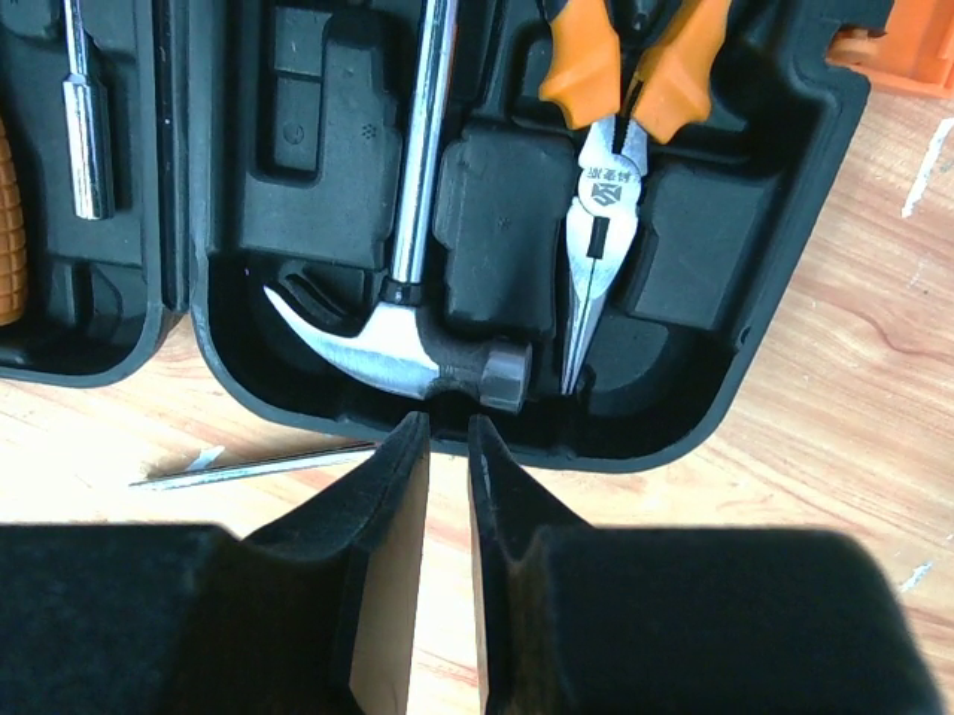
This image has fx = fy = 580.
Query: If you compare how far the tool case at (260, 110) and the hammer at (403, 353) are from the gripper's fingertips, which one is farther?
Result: the tool case
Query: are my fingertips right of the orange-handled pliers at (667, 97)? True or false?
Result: false
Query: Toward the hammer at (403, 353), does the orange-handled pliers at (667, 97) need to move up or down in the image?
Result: down
